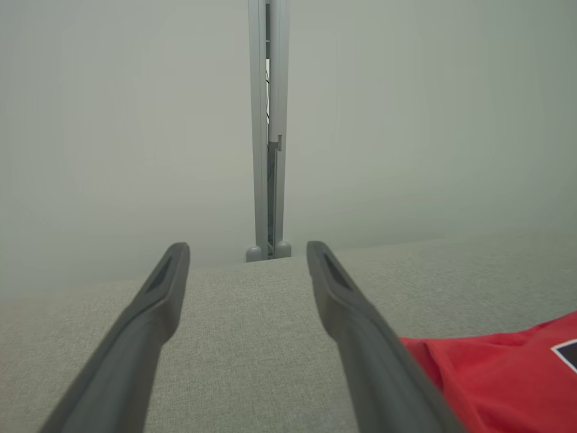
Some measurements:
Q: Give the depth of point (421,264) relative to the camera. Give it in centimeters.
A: 43.8
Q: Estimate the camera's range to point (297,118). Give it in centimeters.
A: 64.8
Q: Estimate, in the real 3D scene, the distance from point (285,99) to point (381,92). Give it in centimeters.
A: 21.2
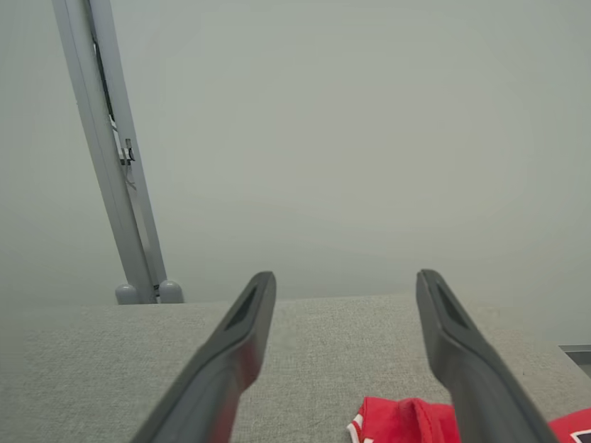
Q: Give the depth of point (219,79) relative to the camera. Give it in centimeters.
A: 57.0
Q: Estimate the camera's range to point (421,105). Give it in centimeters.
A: 55.5
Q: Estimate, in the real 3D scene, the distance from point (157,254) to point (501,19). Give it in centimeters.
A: 69.6
